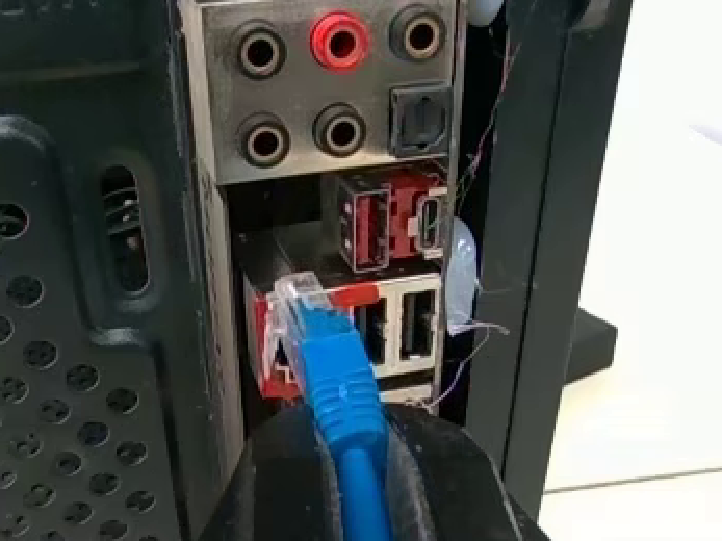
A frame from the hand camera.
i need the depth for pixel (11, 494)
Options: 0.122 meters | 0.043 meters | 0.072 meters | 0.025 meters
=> 0.122 meters
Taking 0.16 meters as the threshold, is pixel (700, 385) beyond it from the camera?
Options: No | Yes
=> Yes
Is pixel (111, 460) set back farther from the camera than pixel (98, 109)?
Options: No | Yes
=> Yes
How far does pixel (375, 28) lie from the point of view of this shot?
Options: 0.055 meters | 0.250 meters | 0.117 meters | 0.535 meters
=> 0.117 meters
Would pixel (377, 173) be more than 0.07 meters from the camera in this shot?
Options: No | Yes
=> Yes
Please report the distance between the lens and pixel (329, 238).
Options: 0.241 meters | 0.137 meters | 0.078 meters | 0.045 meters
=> 0.137 meters
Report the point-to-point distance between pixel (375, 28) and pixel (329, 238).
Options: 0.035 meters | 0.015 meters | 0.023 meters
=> 0.035 meters
